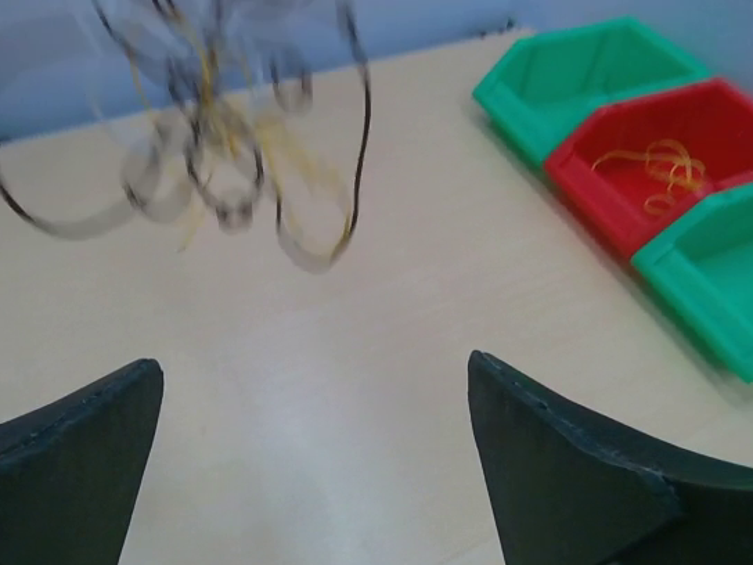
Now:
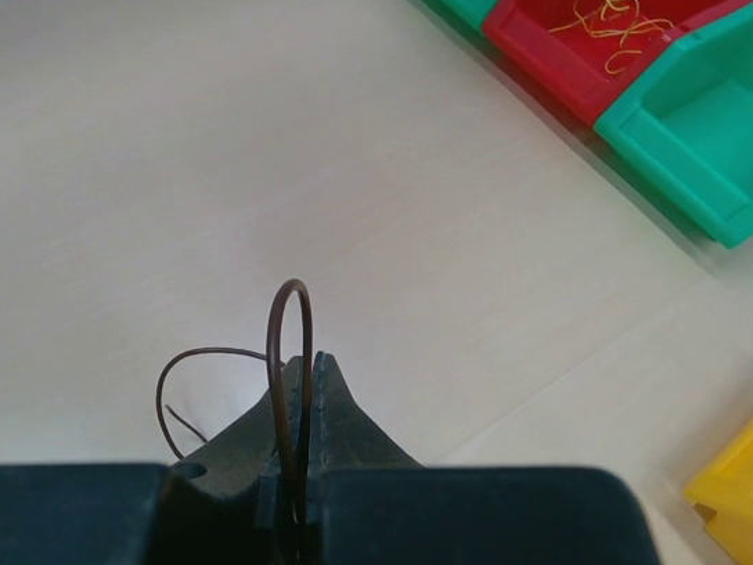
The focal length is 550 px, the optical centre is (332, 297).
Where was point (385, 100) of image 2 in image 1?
[451, 216]
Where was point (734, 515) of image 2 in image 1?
out of view
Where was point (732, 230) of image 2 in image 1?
[750, 367]
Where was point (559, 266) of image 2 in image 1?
[587, 379]
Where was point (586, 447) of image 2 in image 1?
hidden
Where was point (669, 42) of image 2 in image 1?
[701, 197]
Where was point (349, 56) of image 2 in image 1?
[425, 176]
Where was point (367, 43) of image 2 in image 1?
[442, 167]
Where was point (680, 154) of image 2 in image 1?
[707, 295]
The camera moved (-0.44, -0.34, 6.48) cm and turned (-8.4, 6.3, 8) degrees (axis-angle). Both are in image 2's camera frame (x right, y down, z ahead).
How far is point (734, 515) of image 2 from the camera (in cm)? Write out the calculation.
Same point in image 1: out of view, so can't triangulate
Depth: about 24.1 cm
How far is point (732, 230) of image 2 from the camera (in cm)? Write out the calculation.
Same point in image 1: (750, 367)
Lens distortion: too large to triangulate
Depth: about 34.0 cm
